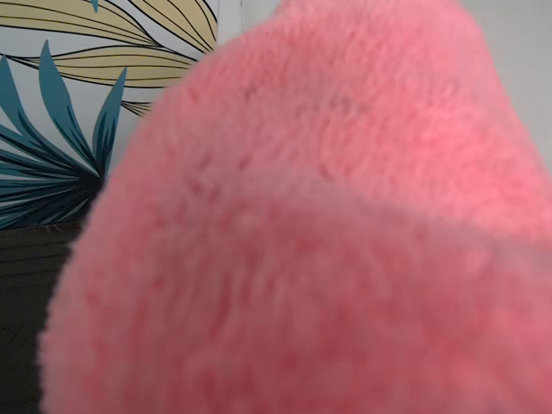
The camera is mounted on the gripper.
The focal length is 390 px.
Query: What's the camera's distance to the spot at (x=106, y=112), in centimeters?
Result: The camera is 48.4 cm from the spot at (x=106, y=112).
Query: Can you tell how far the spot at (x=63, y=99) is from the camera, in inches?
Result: 18.2 in, roughly.
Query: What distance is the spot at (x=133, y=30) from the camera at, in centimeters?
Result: I'd estimate 42.1 cm.
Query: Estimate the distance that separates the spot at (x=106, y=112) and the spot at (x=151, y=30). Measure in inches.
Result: The distance is about 4.7 in.
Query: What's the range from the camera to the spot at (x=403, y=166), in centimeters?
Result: Its depth is about 6.1 cm.
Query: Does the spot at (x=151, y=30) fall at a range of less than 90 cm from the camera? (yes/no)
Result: yes
